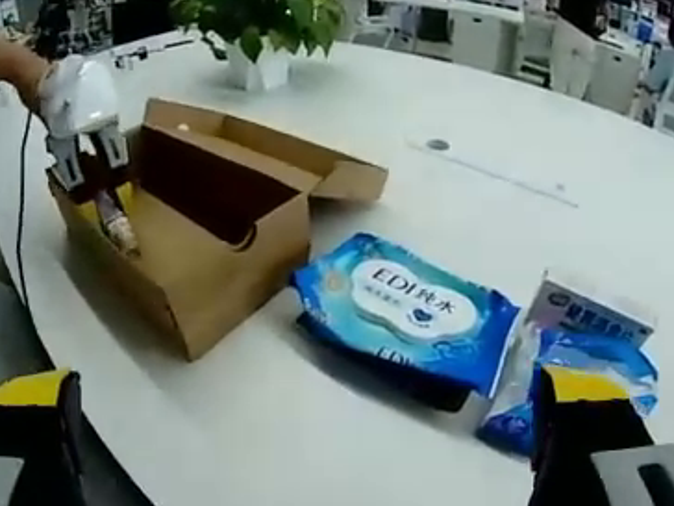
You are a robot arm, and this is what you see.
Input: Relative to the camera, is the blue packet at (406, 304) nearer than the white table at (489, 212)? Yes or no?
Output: Yes.
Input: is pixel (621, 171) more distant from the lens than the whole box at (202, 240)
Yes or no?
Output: Yes.
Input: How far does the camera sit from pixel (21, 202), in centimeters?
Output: 45.3 centimeters.
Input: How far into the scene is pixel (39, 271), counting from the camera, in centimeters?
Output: 36.5 centimeters.
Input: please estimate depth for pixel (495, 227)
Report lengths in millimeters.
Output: 448 millimeters.
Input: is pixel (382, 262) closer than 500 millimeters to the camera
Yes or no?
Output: Yes.
